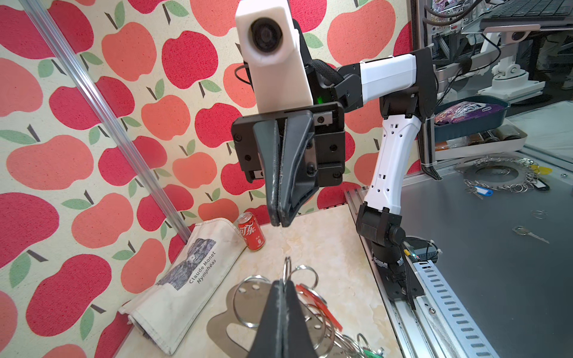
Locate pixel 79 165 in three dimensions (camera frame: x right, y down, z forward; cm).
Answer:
(-63.2, -2.9, 62.4)

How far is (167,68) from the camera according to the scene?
650 mm

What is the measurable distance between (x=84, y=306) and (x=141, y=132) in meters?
0.528

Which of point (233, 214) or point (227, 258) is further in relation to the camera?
point (233, 214)

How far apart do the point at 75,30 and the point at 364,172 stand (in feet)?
3.445

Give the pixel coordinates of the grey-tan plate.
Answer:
(223, 325)

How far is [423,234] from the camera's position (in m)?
0.514

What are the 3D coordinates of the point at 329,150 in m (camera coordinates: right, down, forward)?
(0.044, -0.021, 0.186)

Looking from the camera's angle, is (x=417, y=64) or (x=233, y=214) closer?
(x=417, y=64)

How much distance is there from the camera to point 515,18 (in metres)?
0.403

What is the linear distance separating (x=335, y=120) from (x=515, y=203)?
2.077 feet

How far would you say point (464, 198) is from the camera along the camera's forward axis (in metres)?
0.561

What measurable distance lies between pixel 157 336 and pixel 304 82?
62.5 cm

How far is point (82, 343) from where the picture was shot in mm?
521

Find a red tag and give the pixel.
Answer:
(315,300)

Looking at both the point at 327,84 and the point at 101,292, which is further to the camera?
the point at 101,292

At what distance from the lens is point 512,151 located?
0.643 metres

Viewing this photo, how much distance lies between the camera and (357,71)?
319 millimetres

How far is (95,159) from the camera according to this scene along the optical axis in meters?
0.669
